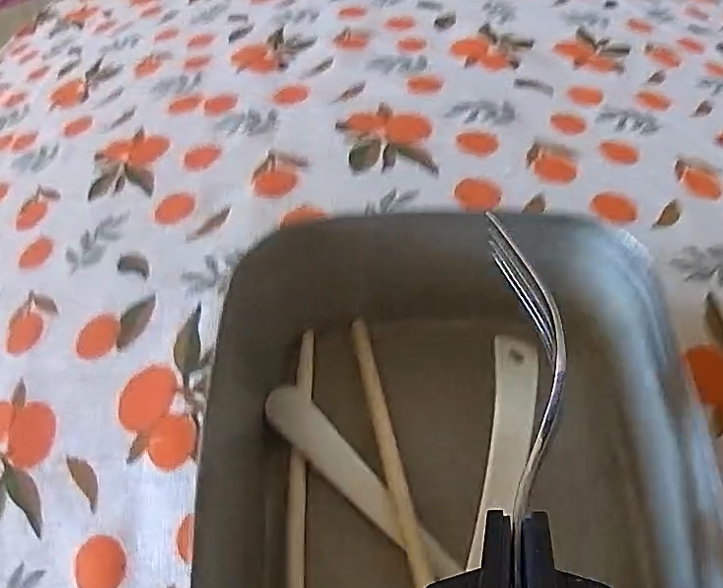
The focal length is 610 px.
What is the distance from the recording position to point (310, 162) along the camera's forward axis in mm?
292

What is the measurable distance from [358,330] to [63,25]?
1.564ft

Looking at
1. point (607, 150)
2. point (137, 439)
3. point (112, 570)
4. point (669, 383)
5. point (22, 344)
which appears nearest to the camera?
point (669, 383)

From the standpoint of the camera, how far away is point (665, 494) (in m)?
0.15

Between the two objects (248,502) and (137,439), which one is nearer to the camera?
(248,502)

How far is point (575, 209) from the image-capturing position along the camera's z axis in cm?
25.8

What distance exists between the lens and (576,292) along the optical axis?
0.20 metres

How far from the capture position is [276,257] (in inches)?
7.27

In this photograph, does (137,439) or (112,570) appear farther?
(137,439)

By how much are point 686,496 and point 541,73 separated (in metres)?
0.28

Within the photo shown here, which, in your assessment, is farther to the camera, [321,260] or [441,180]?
[441,180]

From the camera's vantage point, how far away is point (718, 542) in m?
0.11

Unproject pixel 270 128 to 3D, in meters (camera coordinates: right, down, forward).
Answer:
(-0.051, -0.088, 0.316)

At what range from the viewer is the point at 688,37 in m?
0.38

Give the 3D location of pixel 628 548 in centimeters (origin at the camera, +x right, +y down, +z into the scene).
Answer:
(8.0, 7.8, 16.0)

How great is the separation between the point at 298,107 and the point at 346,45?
0.250 feet

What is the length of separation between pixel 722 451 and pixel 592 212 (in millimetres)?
123

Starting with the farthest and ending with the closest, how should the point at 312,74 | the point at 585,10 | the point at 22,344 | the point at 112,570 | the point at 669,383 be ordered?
the point at 585,10 > the point at 312,74 > the point at 22,344 > the point at 112,570 > the point at 669,383

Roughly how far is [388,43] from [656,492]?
1.037 ft

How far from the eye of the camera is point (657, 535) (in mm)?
154

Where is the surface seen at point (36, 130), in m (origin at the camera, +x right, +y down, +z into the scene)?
(-0.223, -0.113, 0.356)

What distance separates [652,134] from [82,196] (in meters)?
0.31

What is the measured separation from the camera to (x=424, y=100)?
1.056ft
